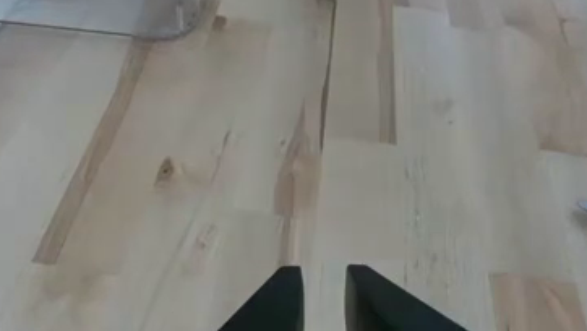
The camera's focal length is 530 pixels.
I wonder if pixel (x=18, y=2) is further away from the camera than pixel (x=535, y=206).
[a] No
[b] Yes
b
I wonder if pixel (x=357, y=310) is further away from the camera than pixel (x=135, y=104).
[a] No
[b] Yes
a
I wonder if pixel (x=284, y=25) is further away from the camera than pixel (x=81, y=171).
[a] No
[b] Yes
b
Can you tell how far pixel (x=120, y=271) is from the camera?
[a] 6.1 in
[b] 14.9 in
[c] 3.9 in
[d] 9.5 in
d
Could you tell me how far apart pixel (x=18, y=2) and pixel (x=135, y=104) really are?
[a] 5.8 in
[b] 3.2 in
a
